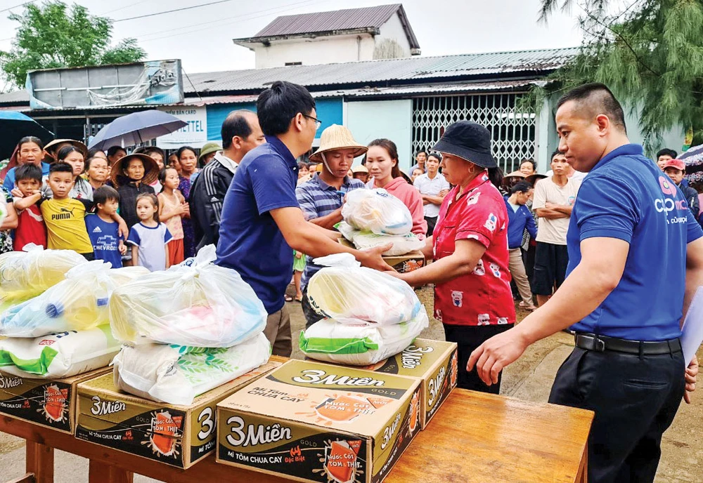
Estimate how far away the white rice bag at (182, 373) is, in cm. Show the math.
Opposite edges: (113, 376), (268, 360)
Actual size: about 38.1 cm
Size in pixels = sqrt((268 - 113)^2 + (376 - 360)^2) = 156 px
Focal length: about 520 px
Distance from the camera = focal length * actual size / size in pixels = 520 * 38.1 / 156 = 127.0 cm
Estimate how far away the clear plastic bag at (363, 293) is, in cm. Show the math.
Opposite edges: (311, 277), (416, 315)
Actual size: about 32.9 cm
Size in pixels = sqrt((416 - 311)^2 + (315 - 277)^2) = 112 px
Distance from the camera = focal length * actual size / size in pixels = 520 * 32.9 / 112 = 152.8 cm
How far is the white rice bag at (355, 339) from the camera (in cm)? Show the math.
Opposite edges: (299, 345), (427, 327)
Actual size: about 37.4 cm
Size in pixels = sqrt((427 - 299)^2 + (345 - 327)^2) = 129 px
Distance from the camera = focal length * actual size / size in pixels = 520 * 37.4 / 129 = 150.8 cm
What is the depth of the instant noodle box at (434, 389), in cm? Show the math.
Opposite edges: (364, 366), (423, 428)
Actual size: about 25.1 cm
Size in pixels = sqrt((423 - 364)^2 + (428 - 366)^2) = 86 px
Distance from the camera = focal length * actual size / size in pixels = 520 * 25.1 / 86 = 151.8 cm
